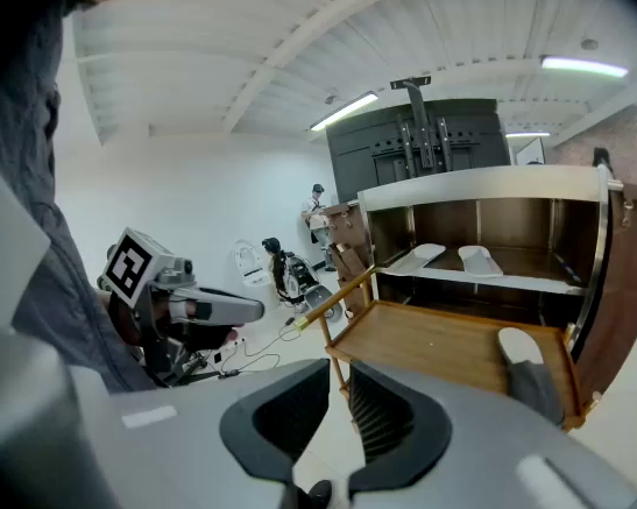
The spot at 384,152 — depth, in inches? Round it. 37 in
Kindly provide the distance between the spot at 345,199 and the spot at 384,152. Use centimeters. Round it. 41 cm
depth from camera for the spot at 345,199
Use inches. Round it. 47 in
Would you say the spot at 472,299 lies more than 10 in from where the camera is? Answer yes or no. Yes
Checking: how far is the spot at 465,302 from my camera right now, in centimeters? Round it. 74 cm
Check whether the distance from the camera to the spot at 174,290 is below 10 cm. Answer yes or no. No
